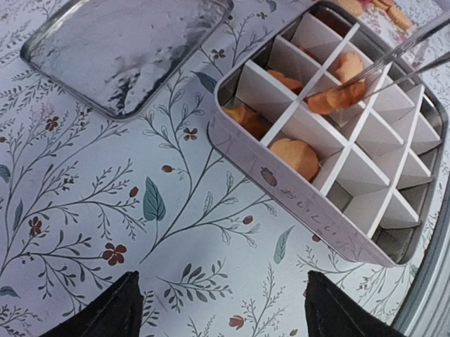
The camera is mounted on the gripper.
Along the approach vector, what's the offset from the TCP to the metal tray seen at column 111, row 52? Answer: 160 mm
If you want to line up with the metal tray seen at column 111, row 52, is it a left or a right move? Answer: Left
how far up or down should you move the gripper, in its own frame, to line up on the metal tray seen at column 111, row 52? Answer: Up: 101 mm
